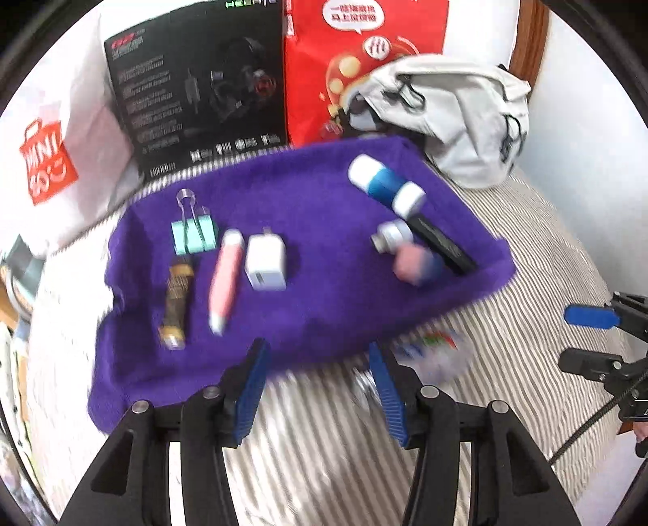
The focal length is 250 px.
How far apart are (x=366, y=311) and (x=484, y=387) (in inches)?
4.73

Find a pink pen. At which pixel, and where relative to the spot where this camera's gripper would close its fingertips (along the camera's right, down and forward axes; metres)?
(227, 275), offset (-0.072, -0.039, 0.054)

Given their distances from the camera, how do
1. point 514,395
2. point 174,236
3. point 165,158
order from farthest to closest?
1. point 165,158
2. point 174,236
3. point 514,395

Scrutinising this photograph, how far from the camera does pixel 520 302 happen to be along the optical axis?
0.20 meters

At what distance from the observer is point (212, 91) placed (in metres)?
0.21

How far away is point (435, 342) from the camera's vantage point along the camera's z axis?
0.479 ft

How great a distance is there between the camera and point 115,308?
0.454ft

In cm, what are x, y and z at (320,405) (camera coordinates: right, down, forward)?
(0.0, 8.4, 15.3)

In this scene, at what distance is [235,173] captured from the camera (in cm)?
23.4

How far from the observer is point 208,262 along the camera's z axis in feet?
0.67

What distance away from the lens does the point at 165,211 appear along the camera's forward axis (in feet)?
0.71

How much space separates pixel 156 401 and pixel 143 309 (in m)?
0.09

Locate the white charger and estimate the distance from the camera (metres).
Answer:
(265, 263), 0.173 metres

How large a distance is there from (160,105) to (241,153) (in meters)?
0.14

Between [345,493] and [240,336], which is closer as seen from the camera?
[345,493]

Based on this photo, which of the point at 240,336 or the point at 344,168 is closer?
the point at 240,336

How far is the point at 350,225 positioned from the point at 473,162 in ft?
0.62

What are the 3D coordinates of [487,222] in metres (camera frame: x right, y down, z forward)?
(0.209, -0.072, 0.253)

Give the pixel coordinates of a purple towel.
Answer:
(324,226)

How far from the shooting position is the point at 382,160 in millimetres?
274
